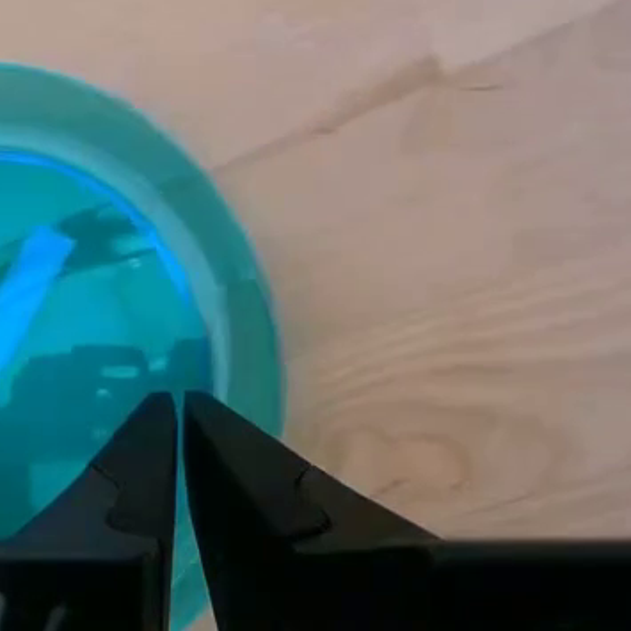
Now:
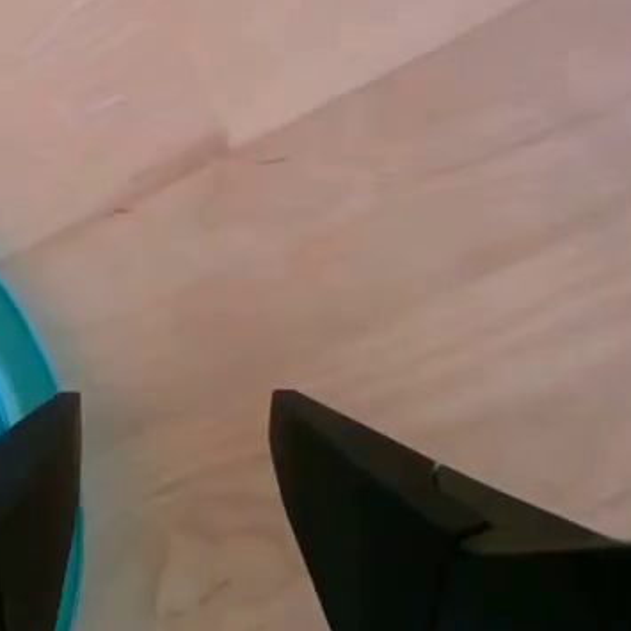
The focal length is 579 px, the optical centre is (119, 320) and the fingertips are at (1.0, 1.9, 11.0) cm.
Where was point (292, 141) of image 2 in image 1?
[506, 69]
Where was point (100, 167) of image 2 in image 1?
[308, 88]
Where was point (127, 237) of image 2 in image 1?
[331, 155]
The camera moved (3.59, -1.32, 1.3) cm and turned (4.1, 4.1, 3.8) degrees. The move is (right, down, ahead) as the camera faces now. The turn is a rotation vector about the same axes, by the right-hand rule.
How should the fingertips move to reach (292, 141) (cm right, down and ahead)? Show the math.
Match in image 1: (506, 69)
Lens distortion: small
Corrected for the turn = (506, 69) rotated by (-4.1, -4.1, -3.8) degrees = (424, 104)
Shift in x = 424 - 292 = 132 px
Pixels from centre = 424 - 119 = 305 px
Depth = (focal length · move right - pixels from centre · move ahead) / shift = (579 · 3.59 - 305 · 1.3) / 132 = (2078.61 - 396.5) / 132 = 1682.11 / 132 = 12.7 cm
Right of the camera = (x - centre x) · depth / focal length = (292 - 119) · 12.7 / 579 = 3.8 cm
Down from the camera = (y - centre y) · depth / focal length = (141 - 320) · 12.7 / 579 = -3.9 cm
Offset = (right, down, depth) - fingertips = (3.8, -3.9, 12.7) - (1.0, 1.9, 11.0) = (2.8, -5.8, 1.7) cm
If I closed now, would that point be between the fingertips? no
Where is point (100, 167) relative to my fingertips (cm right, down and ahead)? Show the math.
Match in image 1: (308, 88)
Lens distortion: small
Corrected for the turn = (308, 88) rotated by (-4.1, -4.1, -3.8) degrees = (245, 129)
Shift in x = 245 - 100 = 145 px
Pixels from centre = 245 - 119 = 126 px
Depth = (focal length · move right - pixels from centre · move ahead) / shift = (579 · 3.59 - 126 · 1.3) / 145 = (2078.61 - 163.8) / 145 = 1914.81 / 145 = 13.2 cm
Right of the camera = (x - centre x) · depth / focal length = (100 - 119) · 13.2 / 579 = -0.4 cm
Down from the camera = (y - centre y) · depth / focal length = (167 - 320) · 13.2 / 579 = -3.5 cm
Offset = (right, down, depth) - fingertips = (-0.4, -3.5, 13.2) - (1.0, 1.9, 11.0) = (-1.4, -5.4, 2.2) cm
If I closed now, would that point be between the fingertips? no
